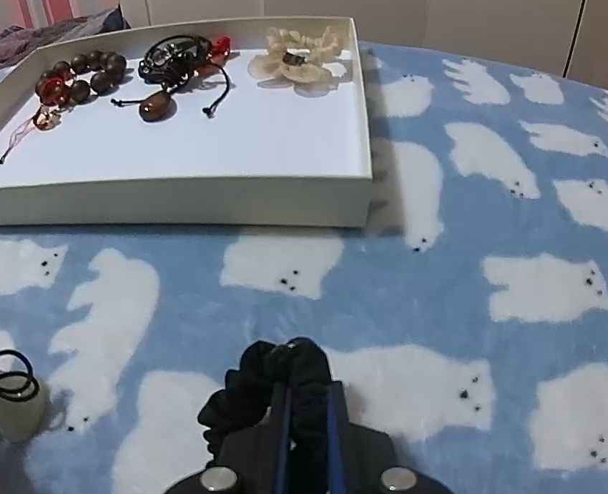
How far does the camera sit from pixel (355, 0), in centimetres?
95.6
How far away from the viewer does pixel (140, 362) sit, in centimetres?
17.9
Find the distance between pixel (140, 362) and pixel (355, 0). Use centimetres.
103.6
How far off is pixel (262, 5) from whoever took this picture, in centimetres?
98.7
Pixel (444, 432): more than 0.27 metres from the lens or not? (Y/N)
N
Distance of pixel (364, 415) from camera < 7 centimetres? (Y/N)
N
